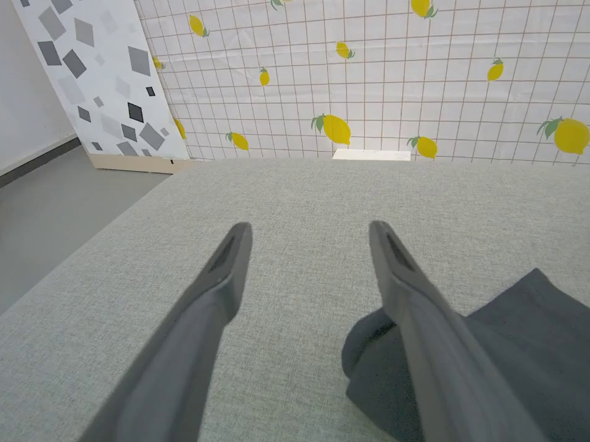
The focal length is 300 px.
1. Give a pixel on the grey-patterned board, and its distance along the optical axis in inches.
103,80, 42.1 inches
2. Depth comparison between the point at 455,48 and the point at 50,120: which is farther?
the point at 50,120
3. Along the viewing direction, how far away is the floor located at 49,202?
Somewhere near 48.6 inches.
4. Let me know the depth of the point at 551,55.
Its depth is about 25.2 inches.
